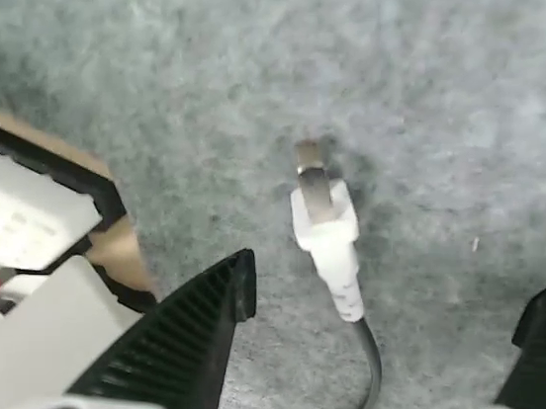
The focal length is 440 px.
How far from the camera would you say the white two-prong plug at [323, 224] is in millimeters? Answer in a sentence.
Seen from the camera, the white two-prong plug at [323, 224] lies at a depth of 120 mm.
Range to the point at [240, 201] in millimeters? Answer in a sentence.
From the lens, the point at [240, 201] is about 134 mm away.
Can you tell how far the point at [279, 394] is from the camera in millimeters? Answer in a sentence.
The distance from the camera to the point at [279, 394] is 184 mm.
